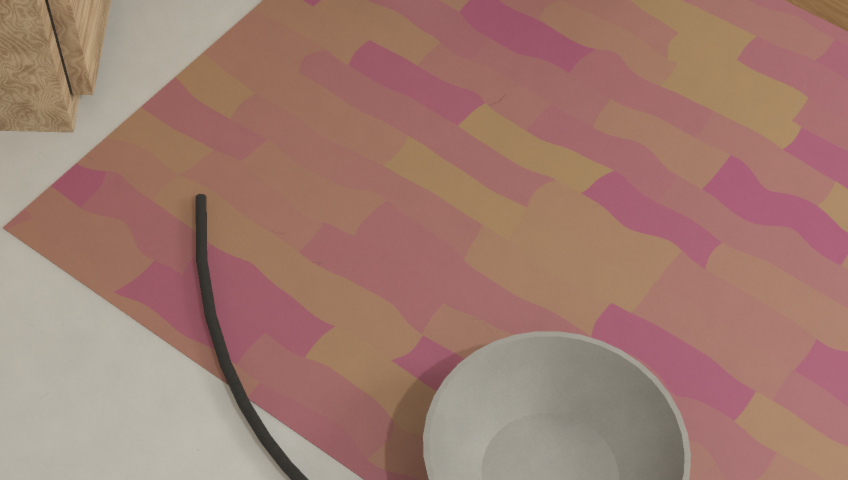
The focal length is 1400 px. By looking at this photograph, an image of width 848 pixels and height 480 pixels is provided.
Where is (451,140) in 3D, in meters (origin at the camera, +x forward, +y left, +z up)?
(0.832, -0.016, 0.059)

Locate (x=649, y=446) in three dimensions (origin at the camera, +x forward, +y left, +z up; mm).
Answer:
(700, -113, -103)

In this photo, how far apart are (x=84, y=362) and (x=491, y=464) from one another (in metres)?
0.22

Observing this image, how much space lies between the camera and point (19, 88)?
79.7cm

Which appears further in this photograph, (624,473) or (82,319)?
(82,319)

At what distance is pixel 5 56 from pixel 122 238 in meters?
0.12

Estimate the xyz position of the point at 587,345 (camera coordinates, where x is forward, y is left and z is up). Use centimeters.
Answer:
(71.3, -8.3, -5.4)

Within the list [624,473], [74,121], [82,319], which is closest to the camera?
[624,473]

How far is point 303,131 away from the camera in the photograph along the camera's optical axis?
2.734 feet

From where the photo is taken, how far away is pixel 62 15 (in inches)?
30.48

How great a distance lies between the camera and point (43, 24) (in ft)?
2.48

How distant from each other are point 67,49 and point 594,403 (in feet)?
1.17

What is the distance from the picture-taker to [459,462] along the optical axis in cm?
69.6

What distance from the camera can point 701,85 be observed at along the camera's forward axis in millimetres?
863

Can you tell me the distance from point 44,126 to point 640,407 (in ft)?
1.26

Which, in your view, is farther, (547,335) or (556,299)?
(556,299)

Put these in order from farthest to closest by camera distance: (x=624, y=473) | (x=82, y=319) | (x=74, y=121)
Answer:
(x=74, y=121)
(x=82, y=319)
(x=624, y=473)

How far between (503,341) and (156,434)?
0.18 meters

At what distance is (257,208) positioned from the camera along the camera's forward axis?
0.80 metres

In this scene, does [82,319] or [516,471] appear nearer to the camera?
[516,471]

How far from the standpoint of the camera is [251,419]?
0.71 metres

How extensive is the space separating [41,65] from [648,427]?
387 millimetres

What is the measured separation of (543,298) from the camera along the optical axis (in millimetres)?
769
